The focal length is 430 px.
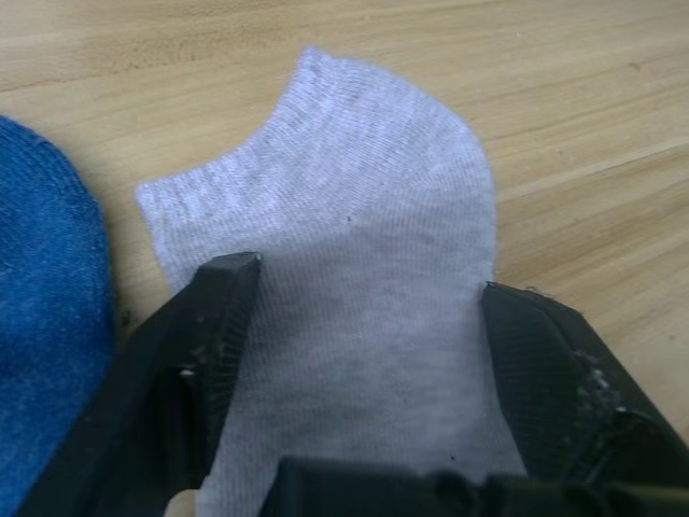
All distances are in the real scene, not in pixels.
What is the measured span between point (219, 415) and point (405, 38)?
123mm

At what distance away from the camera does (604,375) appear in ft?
0.216

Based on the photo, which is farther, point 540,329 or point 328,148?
point 328,148

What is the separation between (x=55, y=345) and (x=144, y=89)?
7.4 cm

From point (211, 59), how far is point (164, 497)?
11.4 centimetres

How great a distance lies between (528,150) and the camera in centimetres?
12.8

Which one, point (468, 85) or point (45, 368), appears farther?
point (468, 85)

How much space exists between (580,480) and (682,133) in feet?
0.431

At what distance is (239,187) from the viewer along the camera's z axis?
0.108 meters

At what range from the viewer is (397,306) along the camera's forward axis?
103 mm

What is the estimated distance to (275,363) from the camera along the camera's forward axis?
0.097 m

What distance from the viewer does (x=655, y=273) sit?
0.401 feet

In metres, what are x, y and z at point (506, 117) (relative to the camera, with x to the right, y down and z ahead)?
(0.051, -0.044, 0.131)

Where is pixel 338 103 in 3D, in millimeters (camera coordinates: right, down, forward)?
(-2, -44, 119)

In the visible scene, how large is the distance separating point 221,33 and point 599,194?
125 millimetres

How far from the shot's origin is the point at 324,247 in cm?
10.1

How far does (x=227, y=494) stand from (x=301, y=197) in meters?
0.068

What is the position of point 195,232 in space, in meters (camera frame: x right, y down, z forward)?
(-0.036, -0.007, 0.102)

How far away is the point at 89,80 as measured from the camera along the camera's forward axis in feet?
0.382

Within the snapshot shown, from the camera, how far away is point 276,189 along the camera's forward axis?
10.7 centimetres
